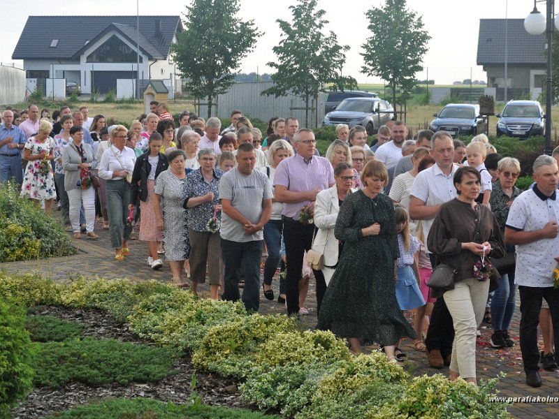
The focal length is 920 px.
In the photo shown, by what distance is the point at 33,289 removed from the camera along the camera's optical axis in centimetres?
1072

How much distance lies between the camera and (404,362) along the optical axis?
8.17 m

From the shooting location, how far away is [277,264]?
450 inches

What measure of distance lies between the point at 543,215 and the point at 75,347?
14.4 feet

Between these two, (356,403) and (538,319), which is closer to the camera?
(356,403)

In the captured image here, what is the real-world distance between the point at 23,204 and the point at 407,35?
1229 inches

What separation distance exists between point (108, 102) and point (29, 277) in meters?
57.5

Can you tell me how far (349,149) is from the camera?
1075 centimetres

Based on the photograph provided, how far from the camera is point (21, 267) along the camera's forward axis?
13.2m

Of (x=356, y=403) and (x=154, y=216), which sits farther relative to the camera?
(x=154, y=216)

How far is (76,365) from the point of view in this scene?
7.72 meters

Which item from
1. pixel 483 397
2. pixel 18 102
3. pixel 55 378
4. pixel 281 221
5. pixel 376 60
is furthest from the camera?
pixel 18 102

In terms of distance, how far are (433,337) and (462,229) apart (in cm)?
120

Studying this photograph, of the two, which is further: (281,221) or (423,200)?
(281,221)

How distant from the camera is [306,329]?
363 inches

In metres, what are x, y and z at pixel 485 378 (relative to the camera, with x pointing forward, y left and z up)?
(8.35, -1.86, -1.52)

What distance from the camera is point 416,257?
9.52 m

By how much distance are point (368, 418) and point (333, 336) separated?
1784mm

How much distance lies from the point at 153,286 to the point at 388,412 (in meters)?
5.04

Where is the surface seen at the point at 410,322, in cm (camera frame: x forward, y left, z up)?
(1020, -145, -125)

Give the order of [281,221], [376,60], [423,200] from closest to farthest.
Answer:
[423,200], [281,221], [376,60]

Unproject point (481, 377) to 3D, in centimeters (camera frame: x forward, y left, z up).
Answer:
(832, -181, -151)

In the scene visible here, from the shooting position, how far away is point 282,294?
11.3 metres
